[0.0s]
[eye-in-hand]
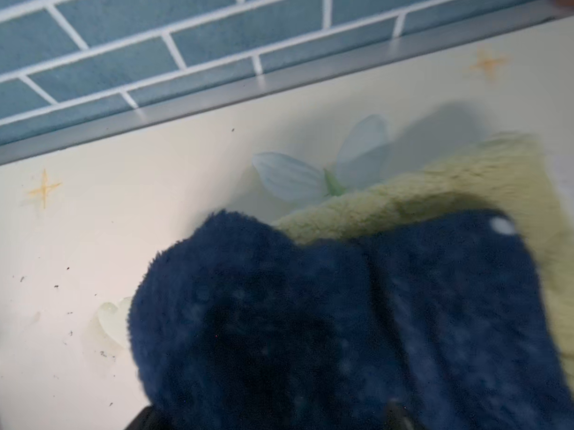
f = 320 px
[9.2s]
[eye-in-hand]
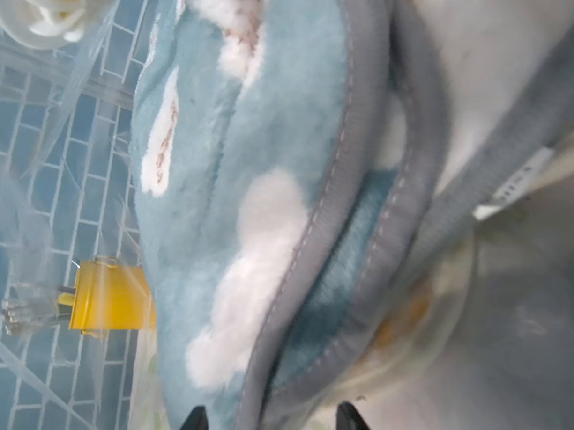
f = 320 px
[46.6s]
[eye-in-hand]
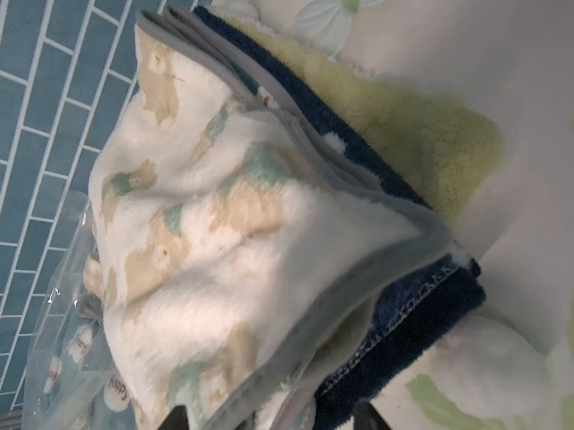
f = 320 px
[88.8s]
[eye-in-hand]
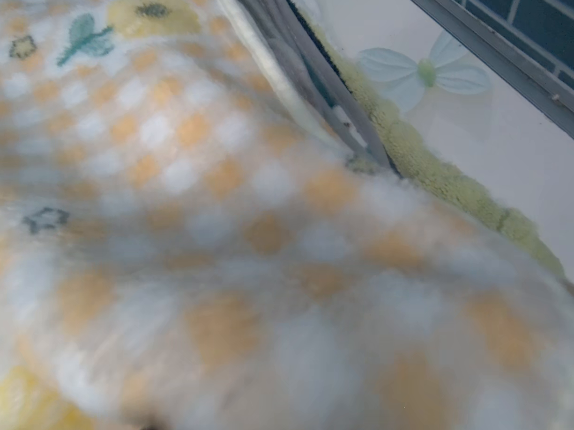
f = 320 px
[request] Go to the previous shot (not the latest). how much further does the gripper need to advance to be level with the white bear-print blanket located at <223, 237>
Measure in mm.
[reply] 87 millimeters
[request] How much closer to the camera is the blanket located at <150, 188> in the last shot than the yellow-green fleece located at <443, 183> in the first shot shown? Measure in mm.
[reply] 57 millimeters
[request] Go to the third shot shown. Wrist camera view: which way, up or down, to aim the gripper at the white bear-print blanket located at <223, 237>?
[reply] up
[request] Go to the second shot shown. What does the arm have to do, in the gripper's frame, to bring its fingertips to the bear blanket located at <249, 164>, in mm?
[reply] left: 5 millimeters, then up: 61 millimeters, then forward: 38 millimeters
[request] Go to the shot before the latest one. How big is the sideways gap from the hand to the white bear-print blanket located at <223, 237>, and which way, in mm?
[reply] left: 22 millimeters
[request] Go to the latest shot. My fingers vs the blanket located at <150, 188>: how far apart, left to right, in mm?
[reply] left: 46 millimeters
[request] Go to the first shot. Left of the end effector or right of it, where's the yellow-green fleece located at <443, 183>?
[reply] right
